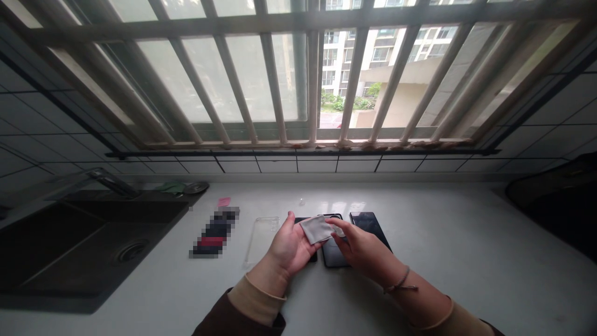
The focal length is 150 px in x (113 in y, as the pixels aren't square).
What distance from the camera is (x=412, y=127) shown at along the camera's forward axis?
460 millimetres

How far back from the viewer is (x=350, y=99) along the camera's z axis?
0.406 metres

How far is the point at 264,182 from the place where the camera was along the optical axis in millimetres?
633

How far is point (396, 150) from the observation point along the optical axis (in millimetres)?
507

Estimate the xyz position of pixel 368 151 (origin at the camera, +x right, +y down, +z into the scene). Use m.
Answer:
(0.224, -0.079, 0.513)

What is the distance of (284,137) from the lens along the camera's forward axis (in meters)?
0.505

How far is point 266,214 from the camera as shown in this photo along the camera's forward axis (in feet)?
1.575

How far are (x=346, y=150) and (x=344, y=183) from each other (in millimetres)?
181

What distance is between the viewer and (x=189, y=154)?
1.843 feet

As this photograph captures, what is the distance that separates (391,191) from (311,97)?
493 mm

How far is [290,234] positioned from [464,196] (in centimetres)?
61.2

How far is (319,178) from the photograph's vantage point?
1.977ft

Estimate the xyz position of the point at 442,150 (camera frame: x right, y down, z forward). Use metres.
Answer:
(0.470, -0.082, 0.504)

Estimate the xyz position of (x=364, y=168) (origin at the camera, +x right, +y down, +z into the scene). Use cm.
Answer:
(23.8, -0.3, 57.6)

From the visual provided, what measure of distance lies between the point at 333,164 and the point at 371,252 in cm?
37.1

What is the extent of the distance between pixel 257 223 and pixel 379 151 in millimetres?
505

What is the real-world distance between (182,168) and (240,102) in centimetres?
44.6

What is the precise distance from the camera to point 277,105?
16.59 inches
